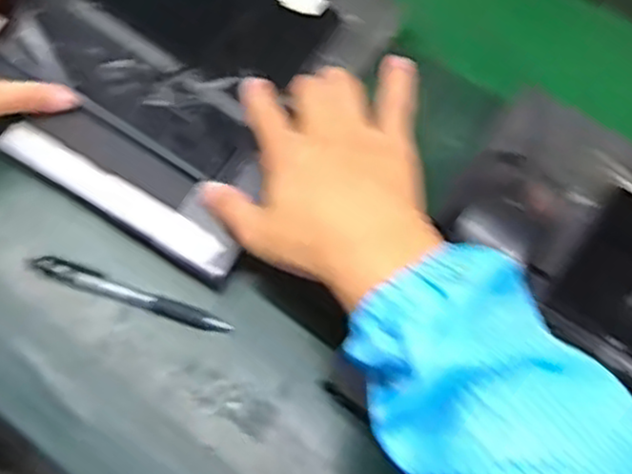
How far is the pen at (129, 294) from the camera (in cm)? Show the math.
Opposite edges: (29, 259), (229, 333)
Physical size across the line of sight ≈ 14.2 cm
Size in pixels = √((229 − 29)² + (333 − 259)²) = 213 px
Focal length ≈ 740 px
Depth = focal length × physical size / size in pixels = 740 × 14.2 / 213 = 49.3 cm
